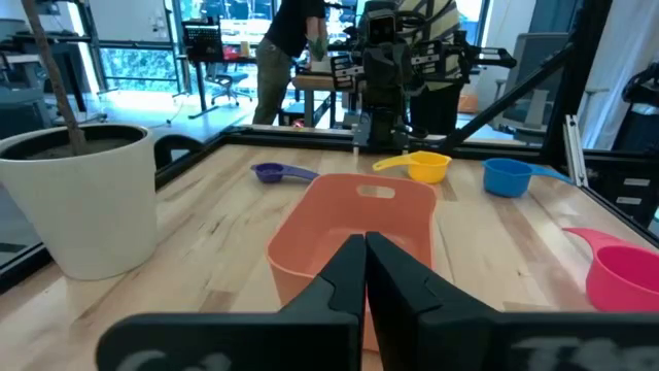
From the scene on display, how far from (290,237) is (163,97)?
4.949 meters

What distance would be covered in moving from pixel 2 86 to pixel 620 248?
15.055ft

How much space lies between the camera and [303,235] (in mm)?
356

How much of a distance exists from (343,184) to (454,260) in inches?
6.41

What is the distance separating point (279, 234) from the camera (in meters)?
0.293

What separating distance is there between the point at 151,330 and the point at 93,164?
33.5 cm

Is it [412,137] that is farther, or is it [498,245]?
[412,137]

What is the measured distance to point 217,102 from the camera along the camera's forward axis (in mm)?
4335

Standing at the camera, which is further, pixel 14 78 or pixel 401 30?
pixel 14 78

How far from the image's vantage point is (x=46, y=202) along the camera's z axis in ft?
0.981

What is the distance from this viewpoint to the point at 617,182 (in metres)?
0.728

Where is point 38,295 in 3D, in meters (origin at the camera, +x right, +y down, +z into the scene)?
(-0.293, 0.105, 0.329)

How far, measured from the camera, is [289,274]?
25.5 cm

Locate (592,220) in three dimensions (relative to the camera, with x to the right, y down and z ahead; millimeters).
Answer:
(380, 44, 481)

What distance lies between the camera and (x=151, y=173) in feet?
1.226

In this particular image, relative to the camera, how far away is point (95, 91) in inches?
179.87

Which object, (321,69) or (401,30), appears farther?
(321,69)
